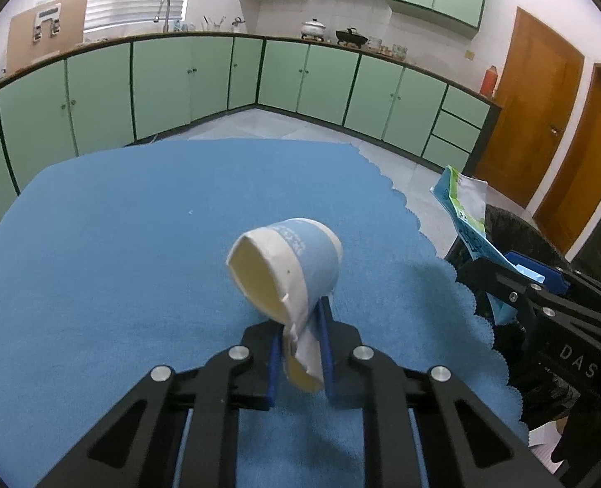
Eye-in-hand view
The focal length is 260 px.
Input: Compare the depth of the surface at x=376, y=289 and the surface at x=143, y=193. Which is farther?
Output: the surface at x=143, y=193
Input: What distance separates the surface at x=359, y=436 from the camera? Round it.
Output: 11 cm
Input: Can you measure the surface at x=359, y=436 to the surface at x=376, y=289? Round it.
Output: 11 cm
